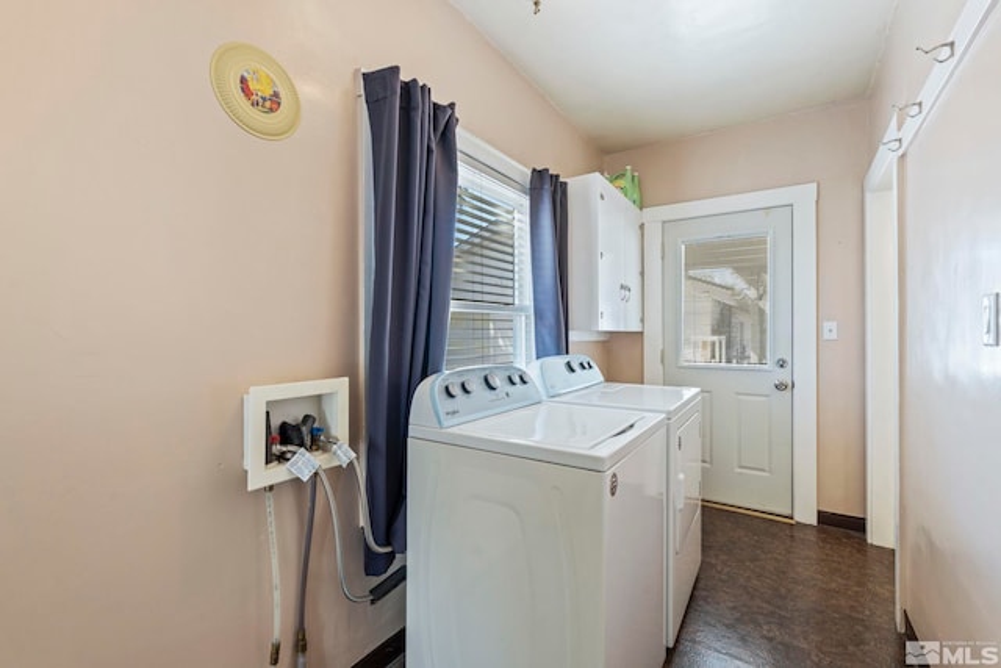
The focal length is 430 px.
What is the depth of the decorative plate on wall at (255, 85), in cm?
116.3
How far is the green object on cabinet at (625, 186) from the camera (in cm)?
303.3
